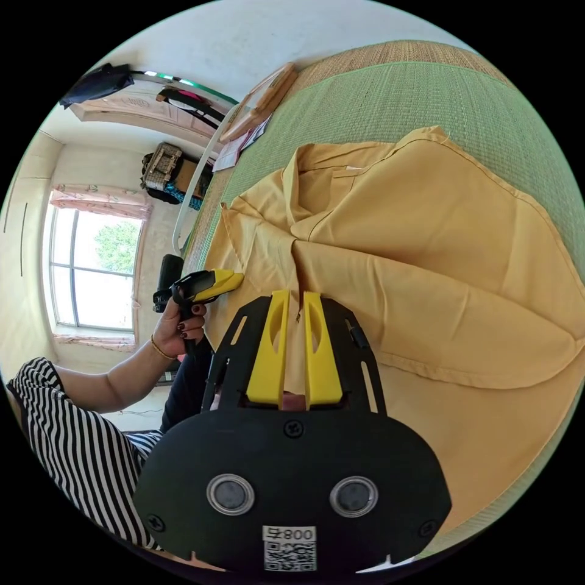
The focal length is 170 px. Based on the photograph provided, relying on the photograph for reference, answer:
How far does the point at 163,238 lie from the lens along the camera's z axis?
207.5 centimetres

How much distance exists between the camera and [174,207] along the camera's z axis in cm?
194.1

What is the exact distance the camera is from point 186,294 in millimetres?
223

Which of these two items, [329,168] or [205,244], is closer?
[329,168]

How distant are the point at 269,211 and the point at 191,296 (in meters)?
0.177

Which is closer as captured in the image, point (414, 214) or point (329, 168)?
point (414, 214)

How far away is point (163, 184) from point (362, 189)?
221.2 cm

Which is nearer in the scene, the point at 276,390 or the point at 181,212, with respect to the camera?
the point at 276,390

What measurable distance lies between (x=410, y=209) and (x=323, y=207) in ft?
0.365

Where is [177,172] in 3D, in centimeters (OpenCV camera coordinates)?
(-129.4, -137.8, 132.0)

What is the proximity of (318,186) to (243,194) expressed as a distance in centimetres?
20.2

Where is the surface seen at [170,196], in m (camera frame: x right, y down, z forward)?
(-1.607, -1.297, 1.636)

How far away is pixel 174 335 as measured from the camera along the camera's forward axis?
0.242 metres

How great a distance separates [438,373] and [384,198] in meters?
0.137

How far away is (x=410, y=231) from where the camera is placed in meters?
0.102

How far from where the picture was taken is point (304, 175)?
215mm

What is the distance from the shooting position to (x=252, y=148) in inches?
14.92

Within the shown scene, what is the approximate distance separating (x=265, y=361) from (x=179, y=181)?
2288 millimetres

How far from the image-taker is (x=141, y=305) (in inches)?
88.98

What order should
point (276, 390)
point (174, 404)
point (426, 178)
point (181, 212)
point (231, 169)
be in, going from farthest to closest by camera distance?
point (181, 212) > point (231, 169) > point (174, 404) > point (426, 178) > point (276, 390)

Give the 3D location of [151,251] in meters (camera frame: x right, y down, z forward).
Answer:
(-2.227, -0.700, 2.053)

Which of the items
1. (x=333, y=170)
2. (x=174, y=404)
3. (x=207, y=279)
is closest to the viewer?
(x=333, y=170)

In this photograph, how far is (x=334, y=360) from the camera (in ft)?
0.238
